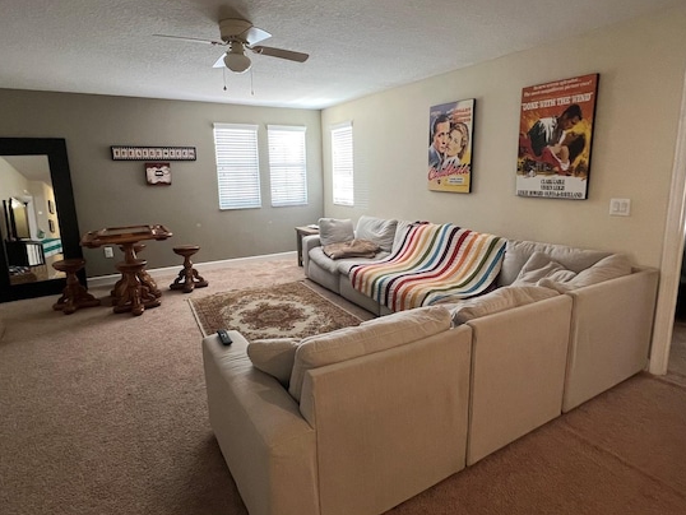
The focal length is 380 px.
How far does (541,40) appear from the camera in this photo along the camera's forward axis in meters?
2.85

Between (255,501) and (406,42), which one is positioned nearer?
(255,501)

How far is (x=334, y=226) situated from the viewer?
5025 mm

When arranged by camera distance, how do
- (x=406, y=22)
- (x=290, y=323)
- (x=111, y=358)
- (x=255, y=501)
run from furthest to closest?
(x=290, y=323), (x=111, y=358), (x=406, y=22), (x=255, y=501)

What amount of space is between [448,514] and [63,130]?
5459 mm

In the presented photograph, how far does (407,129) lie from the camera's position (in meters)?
4.45

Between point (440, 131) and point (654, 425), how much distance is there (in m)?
2.99

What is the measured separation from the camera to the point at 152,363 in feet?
9.72

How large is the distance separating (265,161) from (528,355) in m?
4.94

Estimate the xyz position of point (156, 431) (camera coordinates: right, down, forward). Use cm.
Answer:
(-106, 99, 220)

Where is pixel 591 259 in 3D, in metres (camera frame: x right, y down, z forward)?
(1.77, 0.01, 2.69)

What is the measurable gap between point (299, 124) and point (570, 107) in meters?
4.17

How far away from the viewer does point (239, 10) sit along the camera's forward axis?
2247 mm

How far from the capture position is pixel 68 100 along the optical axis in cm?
447

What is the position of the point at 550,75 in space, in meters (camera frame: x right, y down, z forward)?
(1.66, -1.46, 2.94)

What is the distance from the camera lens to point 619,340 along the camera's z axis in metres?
2.41

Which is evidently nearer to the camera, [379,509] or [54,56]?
[379,509]

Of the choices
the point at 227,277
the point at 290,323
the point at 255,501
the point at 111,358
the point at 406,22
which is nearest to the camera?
the point at 255,501

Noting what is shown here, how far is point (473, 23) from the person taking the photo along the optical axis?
2.50 m

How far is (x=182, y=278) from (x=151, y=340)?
1648mm

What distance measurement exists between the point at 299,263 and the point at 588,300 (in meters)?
4.28

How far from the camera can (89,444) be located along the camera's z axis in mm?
2110
